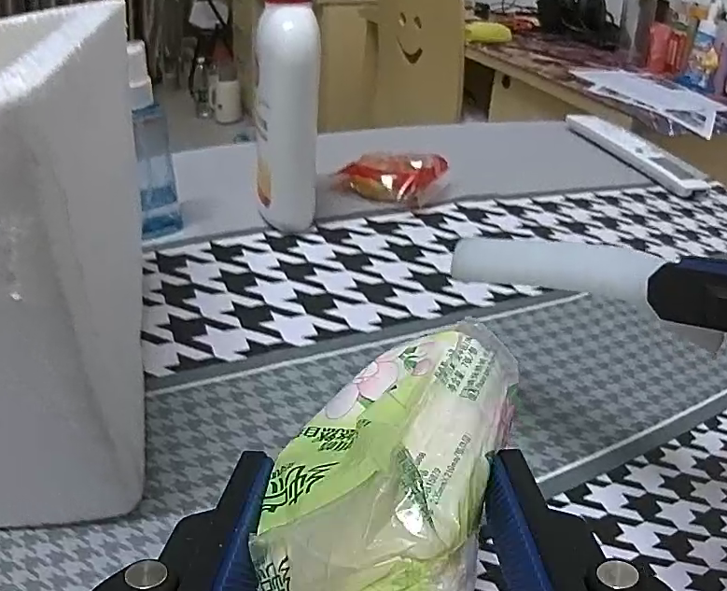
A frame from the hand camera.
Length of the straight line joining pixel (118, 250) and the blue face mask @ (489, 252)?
Not in the image

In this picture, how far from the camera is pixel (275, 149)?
34.2 cm

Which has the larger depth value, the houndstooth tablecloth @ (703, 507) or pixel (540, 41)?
Pixel (540, 41)

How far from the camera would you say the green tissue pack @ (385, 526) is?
8.6 cm

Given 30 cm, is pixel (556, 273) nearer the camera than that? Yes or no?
Yes

